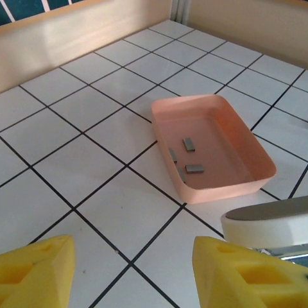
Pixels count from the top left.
[request] Estimate depth: the salmon-pink tray at column 259, row 161. Answer in a sentence.
[reply] The distance from the camera to the salmon-pink tray at column 259, row 161 is 35.0 centimetres.
[request] What's the salmon-pink tray at column 259, row 161's width? Answer in a sentence.
[reply] Measured across, the salmon-pink tray at column 259, row 161 comes to 13.4 centimetres.
